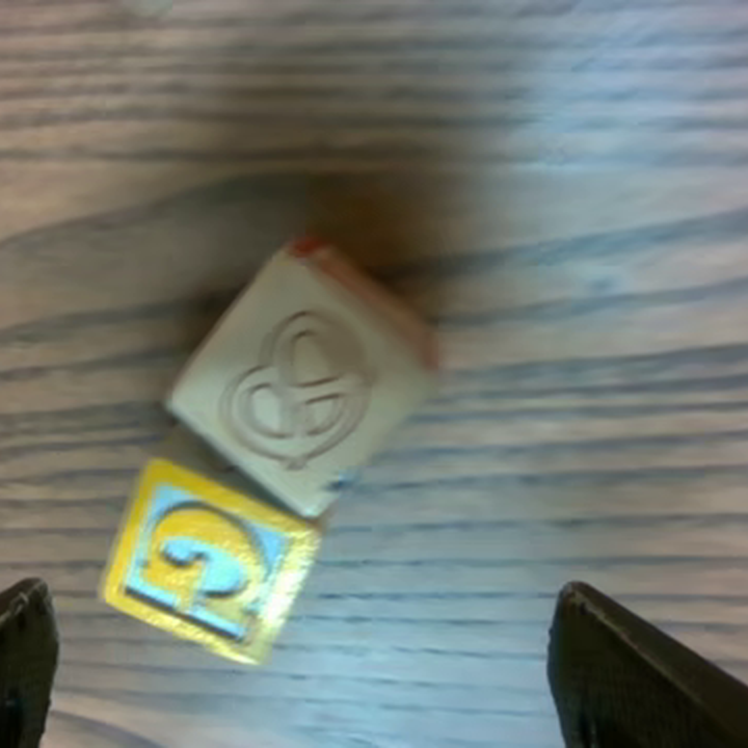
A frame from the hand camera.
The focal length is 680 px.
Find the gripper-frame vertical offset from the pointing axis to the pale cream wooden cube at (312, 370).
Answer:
Up by 3.1 centimeters.
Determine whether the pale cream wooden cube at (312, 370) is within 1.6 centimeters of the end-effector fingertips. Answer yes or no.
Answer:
No.
